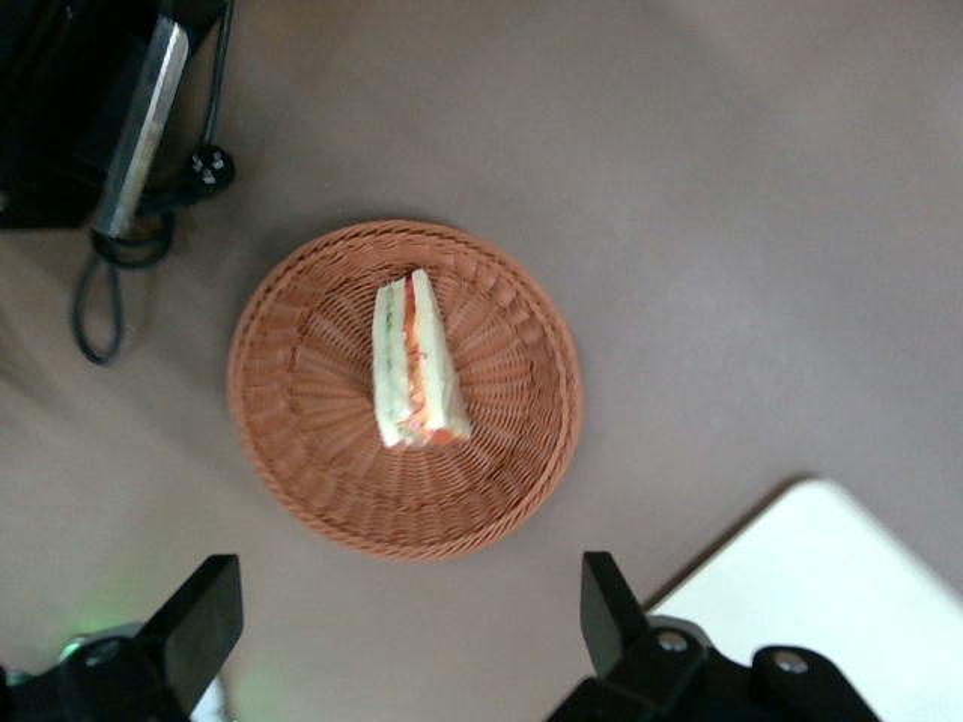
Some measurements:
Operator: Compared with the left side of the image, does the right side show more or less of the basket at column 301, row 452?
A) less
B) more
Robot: A)
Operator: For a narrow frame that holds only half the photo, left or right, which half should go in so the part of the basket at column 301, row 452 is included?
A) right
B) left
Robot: B)
